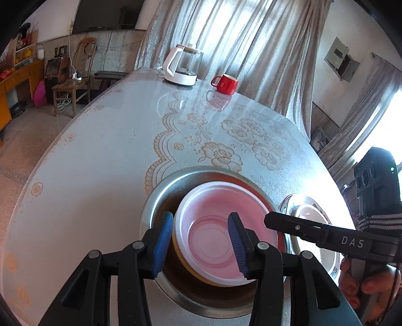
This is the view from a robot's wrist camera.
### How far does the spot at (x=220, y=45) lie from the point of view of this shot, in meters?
1.218 m.

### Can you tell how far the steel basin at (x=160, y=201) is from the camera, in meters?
0.146 m.

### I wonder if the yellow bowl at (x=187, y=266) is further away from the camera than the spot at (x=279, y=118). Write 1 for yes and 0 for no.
0

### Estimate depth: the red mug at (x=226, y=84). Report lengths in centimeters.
60.4 cm.

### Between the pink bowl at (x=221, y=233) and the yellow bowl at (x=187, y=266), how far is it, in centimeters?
9.2 cm.

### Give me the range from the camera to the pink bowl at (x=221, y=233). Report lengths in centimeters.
19.7 cm.

